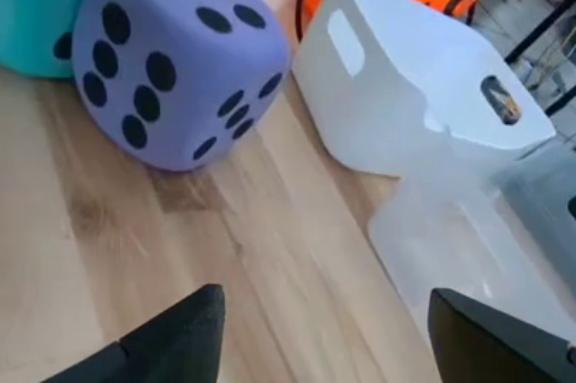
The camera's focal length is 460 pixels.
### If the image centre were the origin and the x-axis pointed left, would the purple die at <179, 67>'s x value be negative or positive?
positive

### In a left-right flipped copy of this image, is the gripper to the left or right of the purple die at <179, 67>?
left

